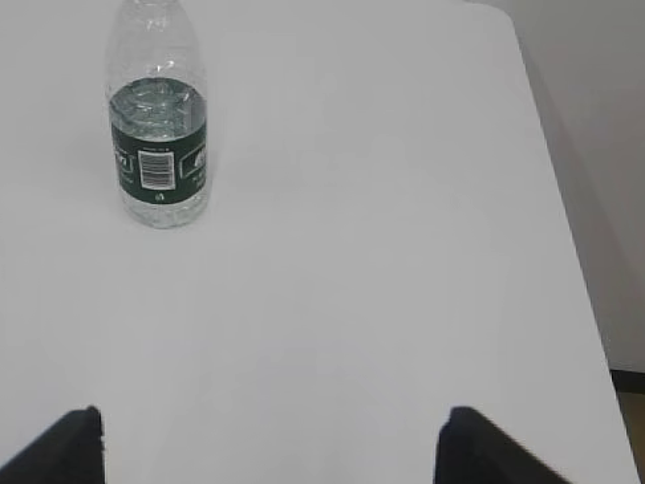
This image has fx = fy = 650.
how far to the bottle from gripper tips in each direction
Left by 5.9 cm, up by 1.0 cm and forward by 28.7 cm.
